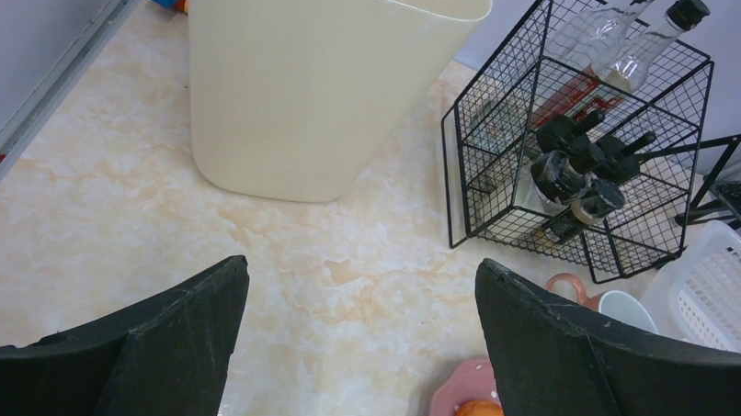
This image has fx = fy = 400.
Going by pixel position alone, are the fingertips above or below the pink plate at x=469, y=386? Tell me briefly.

The fingertips appear above the pink plate at x=469, y=386 in the picture.

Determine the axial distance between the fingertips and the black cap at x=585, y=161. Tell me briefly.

0.220m in the pointing direction.

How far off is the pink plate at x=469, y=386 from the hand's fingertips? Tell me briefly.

Roughly 0.328m.

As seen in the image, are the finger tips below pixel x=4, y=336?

No.

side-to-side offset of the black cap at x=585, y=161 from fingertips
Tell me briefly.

Best guess: 0.230m right.

